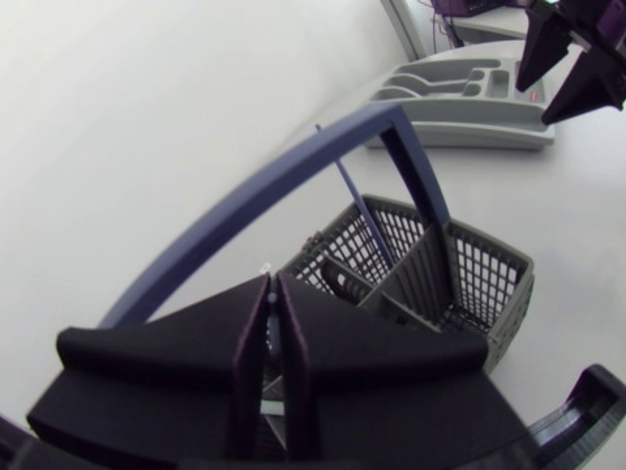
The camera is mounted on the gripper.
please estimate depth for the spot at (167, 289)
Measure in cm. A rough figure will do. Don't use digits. ten centimetres
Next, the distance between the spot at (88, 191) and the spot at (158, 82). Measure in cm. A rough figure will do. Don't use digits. twenty-seven centimetres
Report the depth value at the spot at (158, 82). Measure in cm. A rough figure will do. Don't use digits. fifty centimetres
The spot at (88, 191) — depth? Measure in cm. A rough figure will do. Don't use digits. forty-five centimetres
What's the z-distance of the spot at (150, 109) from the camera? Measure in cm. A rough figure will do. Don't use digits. fifty centimetres
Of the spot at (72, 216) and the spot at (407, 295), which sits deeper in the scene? the spot at (72, 216)
